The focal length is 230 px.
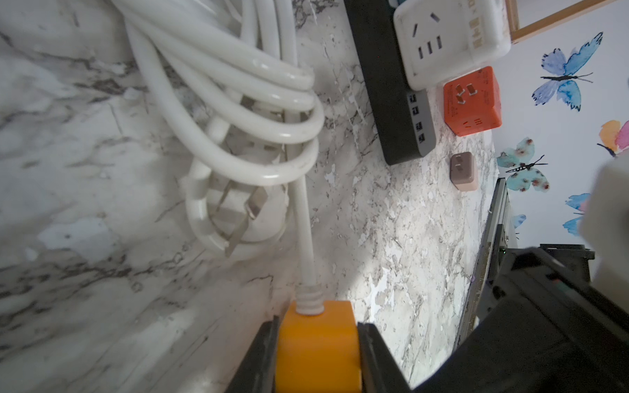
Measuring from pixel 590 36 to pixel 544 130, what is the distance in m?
0.186

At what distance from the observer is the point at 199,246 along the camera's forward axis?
0.098m

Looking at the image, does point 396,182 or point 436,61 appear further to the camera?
point 396,182

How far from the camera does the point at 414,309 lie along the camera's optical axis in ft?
0.759

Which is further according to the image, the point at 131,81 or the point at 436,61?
the point at 436,61

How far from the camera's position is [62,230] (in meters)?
0.071

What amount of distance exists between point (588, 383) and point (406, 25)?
0.675 feet

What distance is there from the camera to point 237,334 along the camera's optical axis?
0.106 meters

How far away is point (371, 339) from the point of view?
0.262 feet

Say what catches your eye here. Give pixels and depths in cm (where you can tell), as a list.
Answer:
- orange socket strip (317, 350): 7.5 cm
- bare-pronged plug (238, 212)

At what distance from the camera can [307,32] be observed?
154 millimetres

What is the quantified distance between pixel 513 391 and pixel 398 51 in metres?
0.201

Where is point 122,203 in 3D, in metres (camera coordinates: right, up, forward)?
(-0.067, -0.002, 0.082)

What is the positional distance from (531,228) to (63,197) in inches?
38.60

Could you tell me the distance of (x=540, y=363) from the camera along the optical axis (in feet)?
0.252

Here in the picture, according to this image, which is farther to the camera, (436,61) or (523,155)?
(523,155)

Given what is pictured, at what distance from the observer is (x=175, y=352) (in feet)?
0.292

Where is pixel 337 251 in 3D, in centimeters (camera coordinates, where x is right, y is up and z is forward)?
(1.5, -3.5, 15.7)
